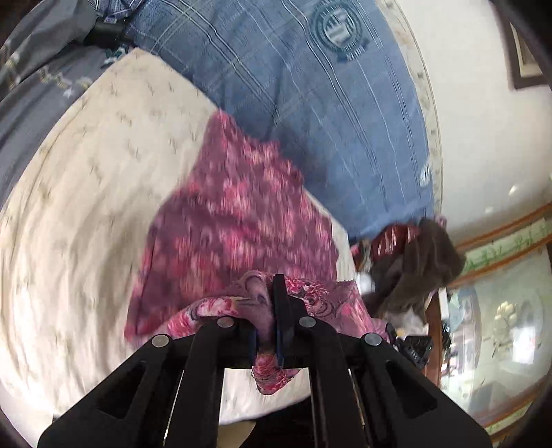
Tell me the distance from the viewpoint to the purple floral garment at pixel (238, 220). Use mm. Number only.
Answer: 308
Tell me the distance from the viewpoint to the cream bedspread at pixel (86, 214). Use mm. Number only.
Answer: 151
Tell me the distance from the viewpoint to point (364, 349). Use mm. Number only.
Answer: 62
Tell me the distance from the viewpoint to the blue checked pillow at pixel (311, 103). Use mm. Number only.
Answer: 401
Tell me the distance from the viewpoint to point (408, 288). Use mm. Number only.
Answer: 617
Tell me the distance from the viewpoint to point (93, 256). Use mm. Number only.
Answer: 148
